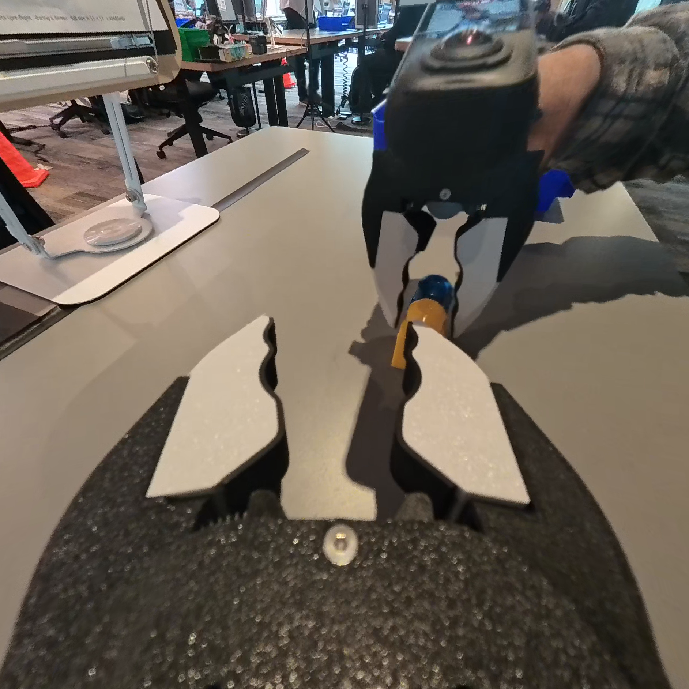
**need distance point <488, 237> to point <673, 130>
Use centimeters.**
about 14.9 centimeters

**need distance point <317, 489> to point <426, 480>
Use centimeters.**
about 13.4 centimeters

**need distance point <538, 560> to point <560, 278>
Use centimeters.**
about 36.5 centimeters

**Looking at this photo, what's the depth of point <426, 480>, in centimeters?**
about 6.8 centimeters

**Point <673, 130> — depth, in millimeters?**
about 191 millimeters

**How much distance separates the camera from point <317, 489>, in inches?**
about 7.2 inches

